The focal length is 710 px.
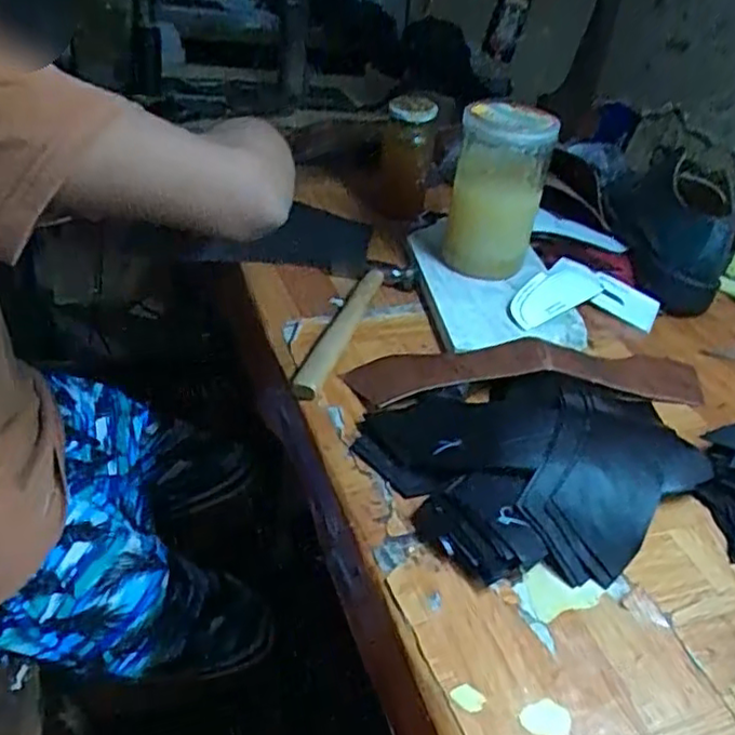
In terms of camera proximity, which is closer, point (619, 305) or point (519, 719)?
point (519, 719)

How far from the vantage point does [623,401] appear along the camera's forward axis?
2.043ft

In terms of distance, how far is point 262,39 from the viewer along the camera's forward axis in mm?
2287

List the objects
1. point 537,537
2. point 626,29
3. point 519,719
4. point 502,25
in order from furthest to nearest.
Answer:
point 502,25, point 626,29, point 537,537, point 519,719

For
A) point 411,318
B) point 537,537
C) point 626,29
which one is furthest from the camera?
point 626,29

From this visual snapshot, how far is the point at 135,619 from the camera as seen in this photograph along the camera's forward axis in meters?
0.717

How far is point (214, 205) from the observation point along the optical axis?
588 mm

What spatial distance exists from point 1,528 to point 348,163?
2.101ft

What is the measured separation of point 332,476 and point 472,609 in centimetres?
15.1

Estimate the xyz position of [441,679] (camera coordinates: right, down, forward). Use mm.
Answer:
(42, 179, 405)

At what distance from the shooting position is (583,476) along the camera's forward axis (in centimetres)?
51.8

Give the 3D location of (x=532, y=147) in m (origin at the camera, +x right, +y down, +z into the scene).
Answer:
(0.167, -0.223, 0.717)

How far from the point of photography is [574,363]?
0.651 metres

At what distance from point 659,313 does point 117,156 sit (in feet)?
1.914

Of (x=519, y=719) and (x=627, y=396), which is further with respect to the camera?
(x=627, y=396)

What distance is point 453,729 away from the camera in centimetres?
39.1

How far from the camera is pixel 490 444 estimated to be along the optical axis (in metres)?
0.532

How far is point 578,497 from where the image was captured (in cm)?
50.4

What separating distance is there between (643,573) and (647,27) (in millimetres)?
1047

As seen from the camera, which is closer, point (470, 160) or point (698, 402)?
point (698, 402)

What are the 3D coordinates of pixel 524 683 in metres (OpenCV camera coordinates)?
(0.091, 0.183, 0.410)

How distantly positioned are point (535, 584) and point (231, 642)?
0.434 m

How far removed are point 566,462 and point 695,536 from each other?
107 mm
